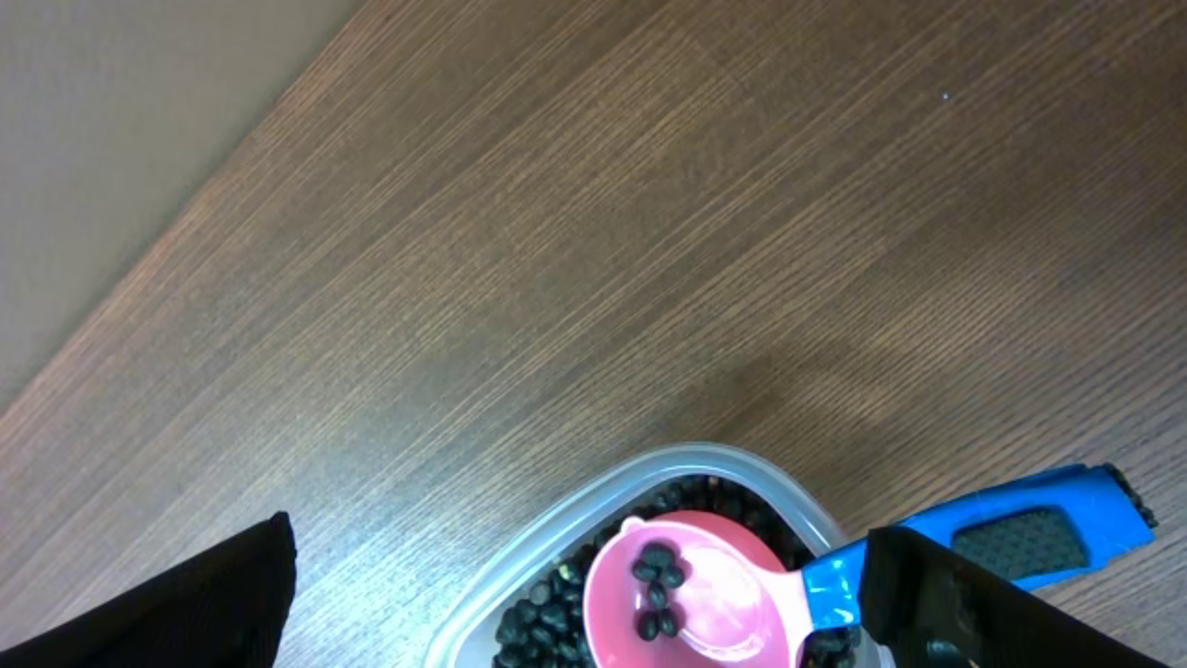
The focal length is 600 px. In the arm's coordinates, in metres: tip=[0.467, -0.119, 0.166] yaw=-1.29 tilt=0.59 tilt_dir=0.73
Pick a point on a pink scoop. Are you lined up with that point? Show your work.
Pink scoop: at (739, 602)
Where the gripper would land: (678, 471)
Offset right in the image ≈ 0.018 m
Offset up in the image ≈ -0.044 m
Image right, in the arm's axes = (cos(yaw), sin(yaw)) = (cos(-1.29), sin(-1.29)) = (0.277, -0.961)
Image up, in the arm's axes = (-sin(yaw), cos(yaw)) = (0.961, 0.277)
Move = offset right · image right + offset up · image up = 0.018 · (0.277, -0.961) + (-0.044) · (0.961, 0.277) = (-0.037, -0.029) m
Target = tip + move = (0.467, -0.119) + (-0.037, -0.029) = (0.430, -0.148) m
Distance to move = √((-0.037)² + (-0.029)²) = 0.047 m
Lined up (within 0.02 m)? 0.047 ≥ 0.02, so no
